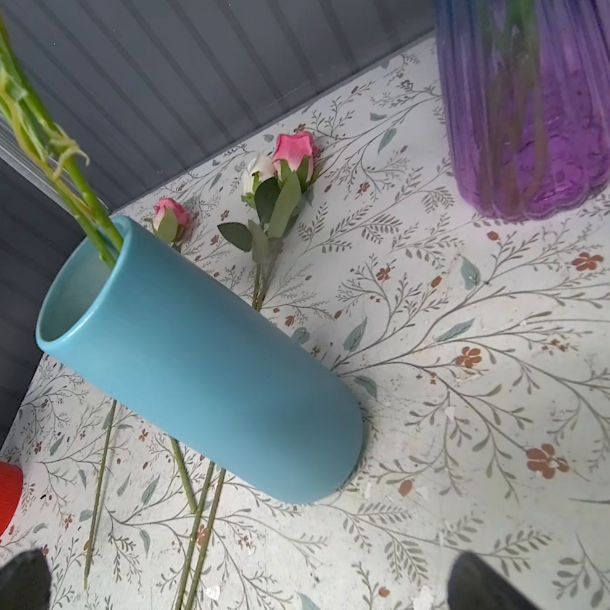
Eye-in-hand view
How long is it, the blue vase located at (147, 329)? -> 217mm
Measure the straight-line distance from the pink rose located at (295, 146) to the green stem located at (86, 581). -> 486mm
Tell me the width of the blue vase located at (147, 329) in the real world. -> 77mm
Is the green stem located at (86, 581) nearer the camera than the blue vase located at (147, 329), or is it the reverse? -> the blue vase
